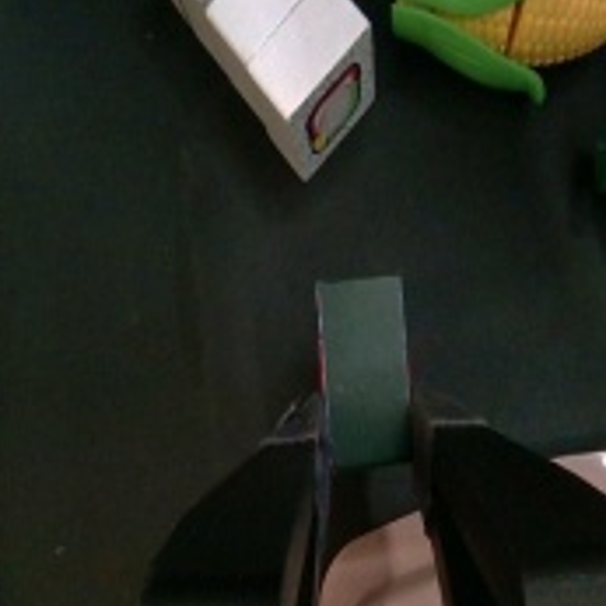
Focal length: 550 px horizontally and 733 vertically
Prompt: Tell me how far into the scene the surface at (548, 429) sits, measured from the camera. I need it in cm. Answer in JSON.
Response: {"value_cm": 18.0}

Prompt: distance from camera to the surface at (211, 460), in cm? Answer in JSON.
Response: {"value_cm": 19.4}

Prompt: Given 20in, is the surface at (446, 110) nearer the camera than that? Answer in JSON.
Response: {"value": true}

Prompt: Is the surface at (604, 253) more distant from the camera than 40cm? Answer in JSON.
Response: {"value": false}

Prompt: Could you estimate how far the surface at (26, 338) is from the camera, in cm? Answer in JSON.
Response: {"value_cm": 21.5}

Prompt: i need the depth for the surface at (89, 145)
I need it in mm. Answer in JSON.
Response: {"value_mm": 230}

